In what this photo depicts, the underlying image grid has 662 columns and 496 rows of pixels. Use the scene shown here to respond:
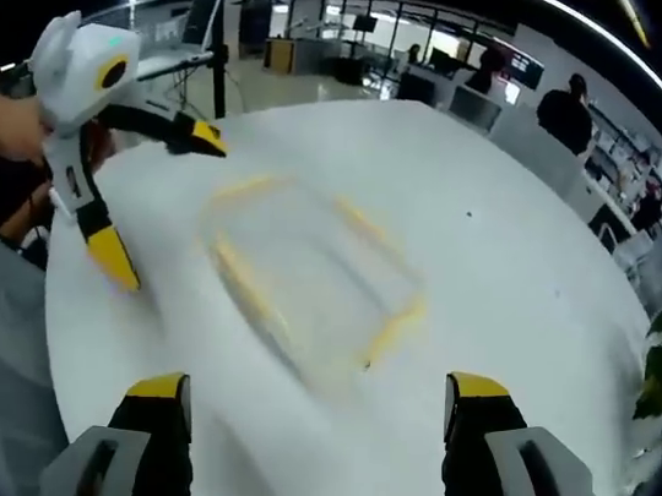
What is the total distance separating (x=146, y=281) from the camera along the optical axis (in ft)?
0.696

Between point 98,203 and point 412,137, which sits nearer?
point 98,203

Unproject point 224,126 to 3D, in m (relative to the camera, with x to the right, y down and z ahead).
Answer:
(-0.215, -0.253, 0.463)

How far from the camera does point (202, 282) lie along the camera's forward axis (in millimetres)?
225

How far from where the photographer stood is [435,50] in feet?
11.568

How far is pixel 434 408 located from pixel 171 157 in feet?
1.648

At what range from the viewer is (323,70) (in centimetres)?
415.6

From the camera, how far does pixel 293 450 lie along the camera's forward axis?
0.476ft

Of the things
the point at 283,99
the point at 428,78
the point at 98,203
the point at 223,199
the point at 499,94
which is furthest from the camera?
the point at 428,78

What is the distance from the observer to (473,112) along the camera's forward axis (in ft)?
4.823

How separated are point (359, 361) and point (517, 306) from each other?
23.5 centimetres

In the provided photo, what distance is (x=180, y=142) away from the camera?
0.641 ft

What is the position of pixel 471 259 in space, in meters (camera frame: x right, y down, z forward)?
(0.189, 0.014, 0.313)

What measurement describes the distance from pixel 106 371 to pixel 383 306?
0.887 ft

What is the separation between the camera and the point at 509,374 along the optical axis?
207 mm

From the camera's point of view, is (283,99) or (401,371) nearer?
(401,371)

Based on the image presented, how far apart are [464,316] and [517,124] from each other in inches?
49.08

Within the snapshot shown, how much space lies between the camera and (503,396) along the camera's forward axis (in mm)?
73

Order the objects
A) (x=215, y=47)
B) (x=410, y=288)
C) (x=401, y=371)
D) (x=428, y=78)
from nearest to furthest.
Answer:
(x=401, y=371), (x=410, y=288), (x=215, y=47), (x=428, y=78)

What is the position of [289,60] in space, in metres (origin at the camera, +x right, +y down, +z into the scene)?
(-0.684, -3.412, 3.767)

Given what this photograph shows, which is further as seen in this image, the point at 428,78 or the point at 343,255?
the point at 428,78

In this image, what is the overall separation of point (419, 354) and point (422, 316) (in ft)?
0.136

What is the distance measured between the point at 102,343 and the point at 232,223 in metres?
0.196
